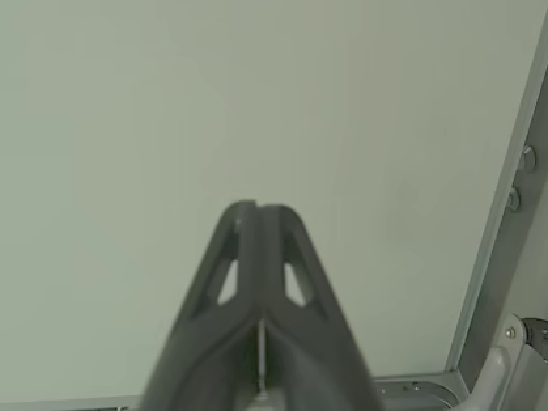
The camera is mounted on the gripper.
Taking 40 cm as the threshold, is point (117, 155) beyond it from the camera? yes
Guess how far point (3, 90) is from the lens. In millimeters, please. Somewhere near 681 mm.
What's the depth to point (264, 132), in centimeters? Somewhere near 75.9 cm.
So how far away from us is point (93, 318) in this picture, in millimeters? It's roughly 886 mm from the lens.
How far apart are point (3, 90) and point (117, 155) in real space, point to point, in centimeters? That's roughly 14.5 cm.
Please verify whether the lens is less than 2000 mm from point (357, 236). yes
